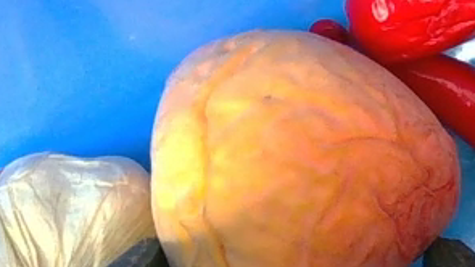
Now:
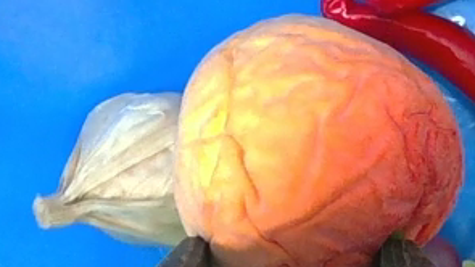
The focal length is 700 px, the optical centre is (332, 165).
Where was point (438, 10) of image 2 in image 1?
[455, 56]
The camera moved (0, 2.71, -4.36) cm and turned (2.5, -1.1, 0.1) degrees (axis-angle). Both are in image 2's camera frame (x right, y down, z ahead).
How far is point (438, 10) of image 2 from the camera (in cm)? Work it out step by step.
Same point in image 1: (455, 56)
Lens distortion: small
With the camera's turn undone = (455, 56) rotated by (-2.5, 1.1, -0.1) degrees = (468, 87)
Disparity in y = 87 - 10 = 77 px
Pixels from centre = 87 - 165 = -78 px
Depth = (focal length * move down - pixels from centre * move ahead) / disparity = (700 * 2.71 - (-78) * (-4.36)) / 77 = (1897 - 340.08) / 77 = 1556.92 / 77 = 20.2 cm
